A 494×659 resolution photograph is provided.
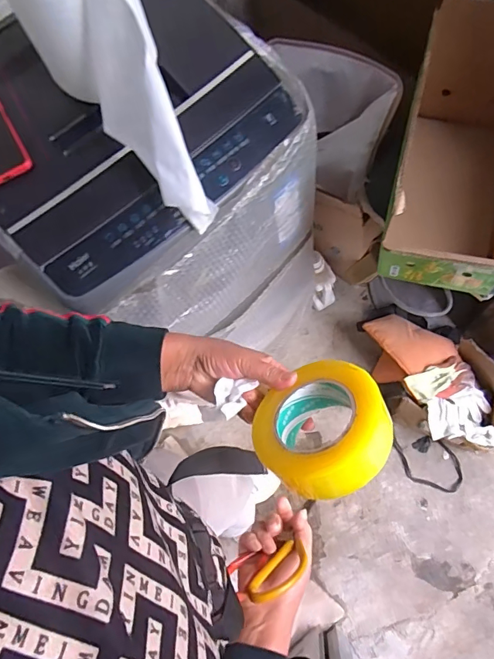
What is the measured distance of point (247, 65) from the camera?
71.9 centimetres

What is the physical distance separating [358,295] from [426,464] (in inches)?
23.65

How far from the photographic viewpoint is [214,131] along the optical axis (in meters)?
0.699

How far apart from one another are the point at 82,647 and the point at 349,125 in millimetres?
1113

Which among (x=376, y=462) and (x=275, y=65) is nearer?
(x=376, y=462)

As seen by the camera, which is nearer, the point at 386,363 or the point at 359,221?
the point at 359,221

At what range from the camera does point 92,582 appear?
214 millimetres

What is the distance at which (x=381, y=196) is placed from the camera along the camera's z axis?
96.6cm

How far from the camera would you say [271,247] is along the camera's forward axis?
2.874 ft

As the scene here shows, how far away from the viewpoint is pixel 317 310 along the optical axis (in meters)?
1.489

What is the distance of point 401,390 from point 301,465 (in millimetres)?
961

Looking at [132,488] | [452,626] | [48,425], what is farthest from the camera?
[452,626]

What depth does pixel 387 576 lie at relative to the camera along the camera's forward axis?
1.202 m

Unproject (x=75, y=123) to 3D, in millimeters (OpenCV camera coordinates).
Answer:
(-239, -291, 716)

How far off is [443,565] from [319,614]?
1.309 ft

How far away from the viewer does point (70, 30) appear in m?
0.612

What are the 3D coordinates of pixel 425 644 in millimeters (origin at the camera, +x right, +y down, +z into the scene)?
(527, 932, 1139)

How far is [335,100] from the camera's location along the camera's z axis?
1.088 m

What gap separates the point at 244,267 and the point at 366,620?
1089 millimetres

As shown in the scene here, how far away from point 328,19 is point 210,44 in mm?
838

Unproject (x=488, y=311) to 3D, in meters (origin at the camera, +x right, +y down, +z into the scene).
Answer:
(0.691, -0.048, 1.175)

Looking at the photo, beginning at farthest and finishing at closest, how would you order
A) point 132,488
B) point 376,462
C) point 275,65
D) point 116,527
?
point 275,65 → point 376,462 → point 132,488 → point 116,527

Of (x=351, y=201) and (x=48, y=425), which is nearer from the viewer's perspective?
(x=48, y=425)
